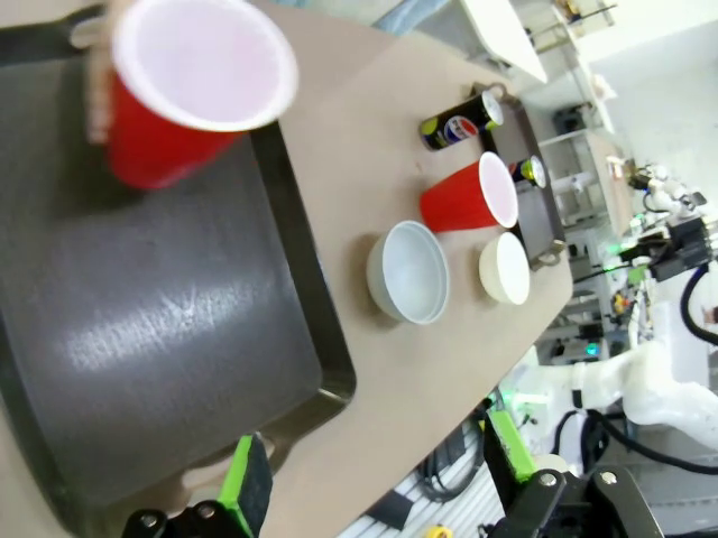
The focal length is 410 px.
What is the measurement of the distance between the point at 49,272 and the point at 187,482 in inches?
7.51

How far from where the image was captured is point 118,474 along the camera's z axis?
0.784 feet

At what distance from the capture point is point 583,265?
7.425ft

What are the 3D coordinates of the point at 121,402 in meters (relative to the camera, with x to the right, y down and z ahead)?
(-0.167, 0.091, 0.255)

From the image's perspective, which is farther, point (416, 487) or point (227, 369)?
point (416, 487)

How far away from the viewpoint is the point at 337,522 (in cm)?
36.9

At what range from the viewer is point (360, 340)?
43.2 cm

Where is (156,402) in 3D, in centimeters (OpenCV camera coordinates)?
(-14.7, 9.5, 27.5)

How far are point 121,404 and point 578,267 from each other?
2591mm

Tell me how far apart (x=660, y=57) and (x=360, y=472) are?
140.68 inches

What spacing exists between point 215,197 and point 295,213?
0.245 feet

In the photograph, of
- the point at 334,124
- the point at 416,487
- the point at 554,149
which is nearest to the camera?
the point at 334,124

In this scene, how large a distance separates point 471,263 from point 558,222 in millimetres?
382

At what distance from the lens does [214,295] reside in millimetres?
329

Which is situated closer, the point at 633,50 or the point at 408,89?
the point at 408,89

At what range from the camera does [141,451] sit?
25.8 centimetres

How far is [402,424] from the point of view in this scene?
0.458 metres

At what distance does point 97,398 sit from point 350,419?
0.254 metres

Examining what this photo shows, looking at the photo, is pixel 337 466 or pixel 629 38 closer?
pixel 337 466

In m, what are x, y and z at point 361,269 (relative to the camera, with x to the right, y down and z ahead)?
(0.012, -0.009, 0.447)

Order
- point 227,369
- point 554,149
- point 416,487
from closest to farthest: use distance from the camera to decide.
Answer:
point 227,369
point 416,487
point 554,149

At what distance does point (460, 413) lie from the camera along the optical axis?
52.7cm

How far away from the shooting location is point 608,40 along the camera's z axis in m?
2.338
